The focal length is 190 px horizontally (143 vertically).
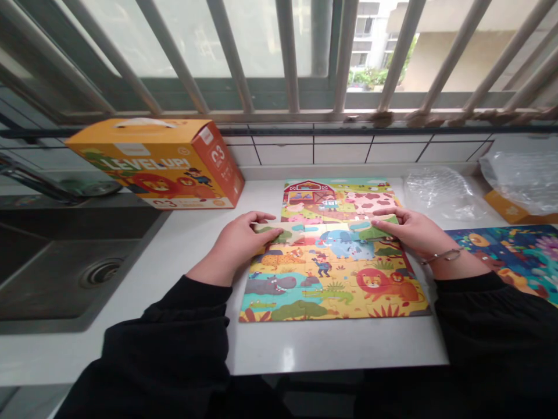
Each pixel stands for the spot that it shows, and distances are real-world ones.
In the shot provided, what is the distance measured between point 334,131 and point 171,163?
0.350 m

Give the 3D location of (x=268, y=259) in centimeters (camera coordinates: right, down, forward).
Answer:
(-1.8, 13.2, 37.8)

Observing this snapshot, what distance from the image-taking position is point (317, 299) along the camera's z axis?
307mm

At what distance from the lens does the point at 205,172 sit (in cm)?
39.0

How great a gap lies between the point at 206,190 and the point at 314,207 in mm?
249

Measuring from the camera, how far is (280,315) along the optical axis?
0.299 metres

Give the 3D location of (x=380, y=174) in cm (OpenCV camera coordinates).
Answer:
(31.1, -14.4, 52.4)

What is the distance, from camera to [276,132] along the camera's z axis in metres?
0.449

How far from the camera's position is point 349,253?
0.357 m

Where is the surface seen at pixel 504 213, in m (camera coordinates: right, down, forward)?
(0.534, 0.012, 0.350)

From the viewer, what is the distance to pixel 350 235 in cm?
38.5

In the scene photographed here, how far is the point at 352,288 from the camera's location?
0.308 meters

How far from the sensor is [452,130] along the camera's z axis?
0.383m

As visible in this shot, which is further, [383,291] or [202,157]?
[202,157]

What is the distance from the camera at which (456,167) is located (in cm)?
45.5

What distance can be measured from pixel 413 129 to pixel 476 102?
0.137 m

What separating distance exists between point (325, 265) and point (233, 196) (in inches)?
12.18

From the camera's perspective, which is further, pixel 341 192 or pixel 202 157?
pixel 341 192

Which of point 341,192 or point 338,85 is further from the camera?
point 341,192

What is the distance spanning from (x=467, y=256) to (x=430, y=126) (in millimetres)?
395

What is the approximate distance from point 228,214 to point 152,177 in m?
0.172
